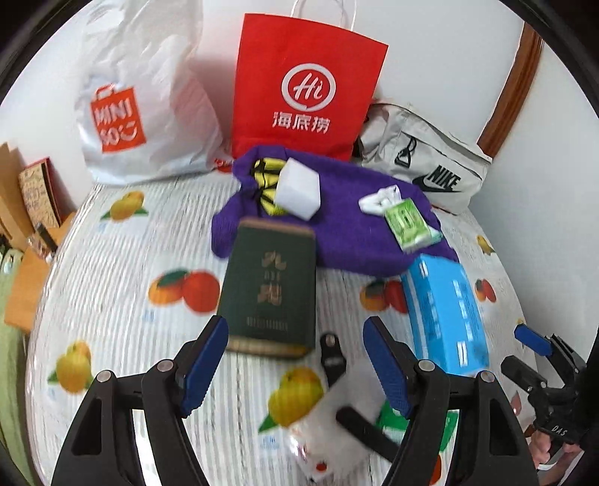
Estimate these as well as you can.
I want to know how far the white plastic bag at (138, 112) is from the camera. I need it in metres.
0.190 metres.
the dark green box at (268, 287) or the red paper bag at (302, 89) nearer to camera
The dark green box.
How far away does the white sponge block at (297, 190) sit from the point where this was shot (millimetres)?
263 millimetres.
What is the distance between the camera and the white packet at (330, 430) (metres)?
0.172 metres.
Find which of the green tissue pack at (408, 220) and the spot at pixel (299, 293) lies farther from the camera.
The green tissue pack at (408, 220).
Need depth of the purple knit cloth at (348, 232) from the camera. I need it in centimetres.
31.6 centimetres.
